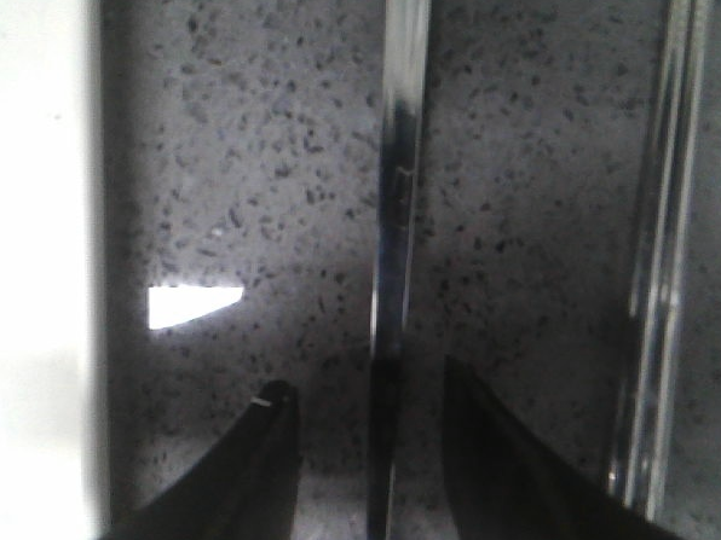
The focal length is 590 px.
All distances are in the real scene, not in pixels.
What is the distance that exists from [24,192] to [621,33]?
0.402ft

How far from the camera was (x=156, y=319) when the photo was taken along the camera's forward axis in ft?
0.409

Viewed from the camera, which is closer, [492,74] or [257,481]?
[257,481]

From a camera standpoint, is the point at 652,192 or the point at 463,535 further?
the point at 652,192

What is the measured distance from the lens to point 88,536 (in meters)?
0.127

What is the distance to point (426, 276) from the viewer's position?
125 millimetres

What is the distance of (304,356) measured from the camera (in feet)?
0.417

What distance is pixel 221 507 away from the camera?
2.85 inches

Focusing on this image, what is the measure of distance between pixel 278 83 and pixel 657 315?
93 millimetres

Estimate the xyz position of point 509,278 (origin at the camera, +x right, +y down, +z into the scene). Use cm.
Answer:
(3.2, 0.2, 12.6)

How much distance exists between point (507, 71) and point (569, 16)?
0.63 inches

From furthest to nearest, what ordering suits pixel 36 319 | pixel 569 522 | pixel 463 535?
pixel 36 319 > pixel 463 535 > pixel 569 522

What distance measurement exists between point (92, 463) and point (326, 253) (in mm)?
63

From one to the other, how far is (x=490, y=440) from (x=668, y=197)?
70mm

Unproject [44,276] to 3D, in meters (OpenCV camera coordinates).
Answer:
(-0.064, 0.001, 0.121)

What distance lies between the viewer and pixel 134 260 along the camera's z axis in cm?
12.3

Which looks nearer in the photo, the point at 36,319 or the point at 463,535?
the point at 463,535

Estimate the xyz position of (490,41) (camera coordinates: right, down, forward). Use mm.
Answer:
(26, -46, 118)

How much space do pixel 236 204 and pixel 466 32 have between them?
0.189 feet

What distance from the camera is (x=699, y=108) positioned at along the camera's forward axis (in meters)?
0.122

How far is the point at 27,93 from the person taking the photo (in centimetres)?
11.6

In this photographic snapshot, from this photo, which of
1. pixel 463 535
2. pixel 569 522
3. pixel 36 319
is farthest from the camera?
pixel 36 319

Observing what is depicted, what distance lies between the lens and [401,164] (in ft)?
0.396
